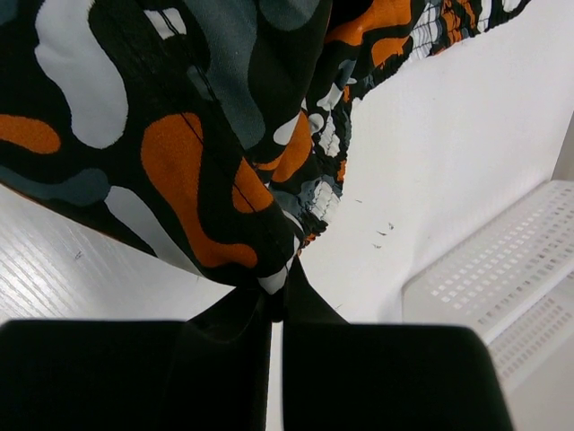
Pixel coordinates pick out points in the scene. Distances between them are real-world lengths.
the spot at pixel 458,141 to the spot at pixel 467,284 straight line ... 6 inches.
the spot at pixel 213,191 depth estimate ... 4 inches.
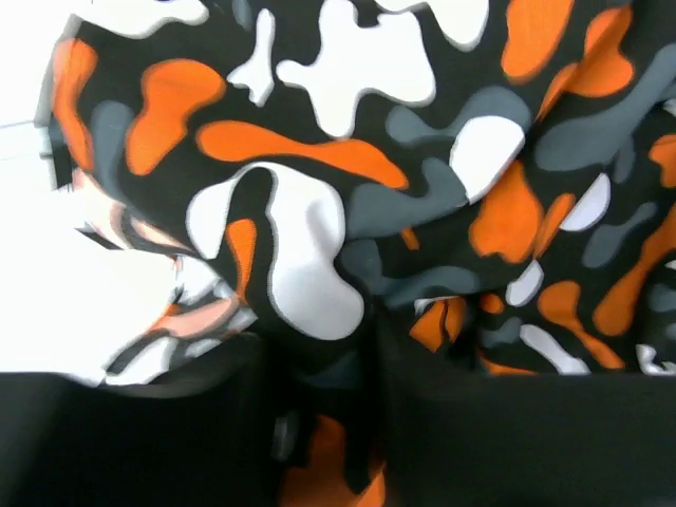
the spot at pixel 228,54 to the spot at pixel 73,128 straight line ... 2 inches.
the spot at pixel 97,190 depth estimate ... 5 inches.
